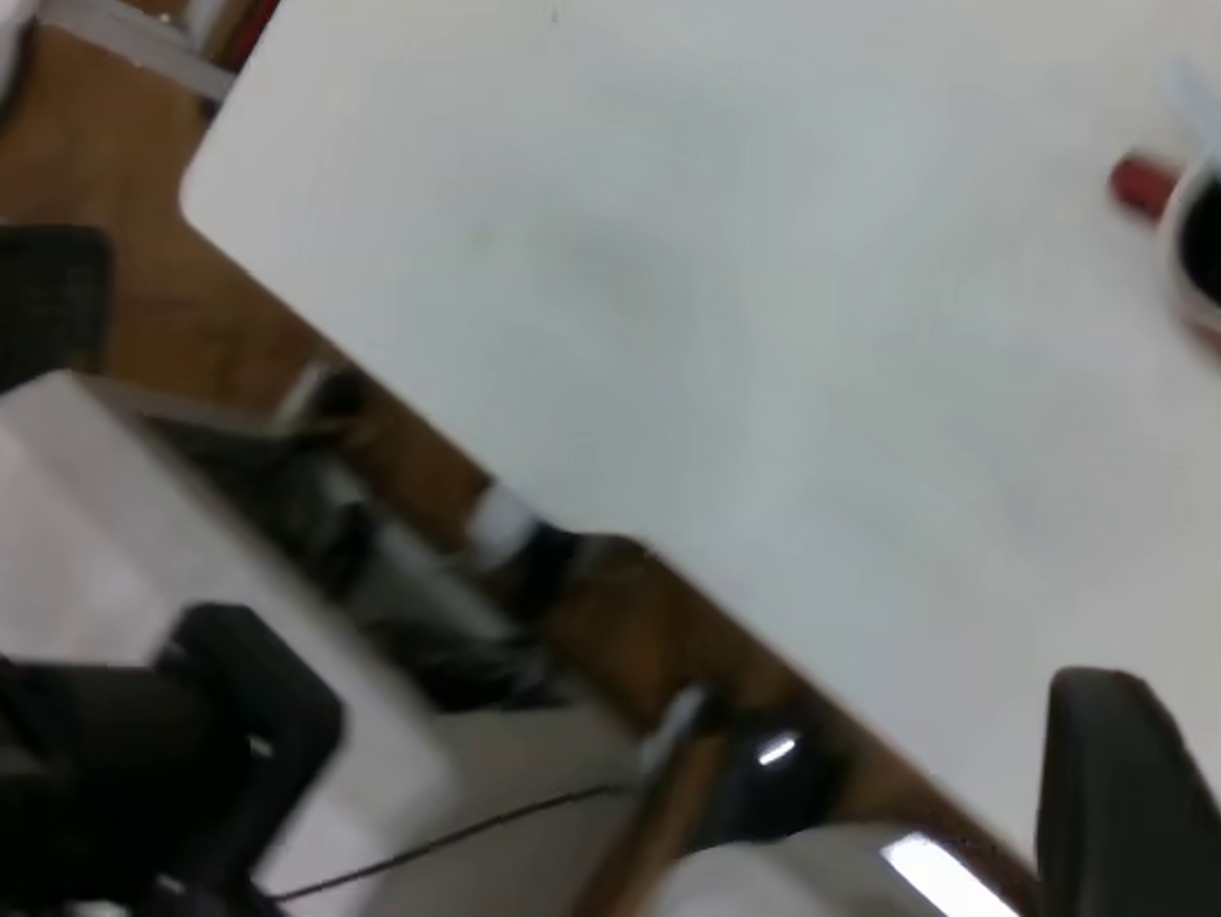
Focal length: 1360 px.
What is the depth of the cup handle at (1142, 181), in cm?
57.9
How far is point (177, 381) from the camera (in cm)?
194.5
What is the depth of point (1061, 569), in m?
0.61
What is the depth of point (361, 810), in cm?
110.9
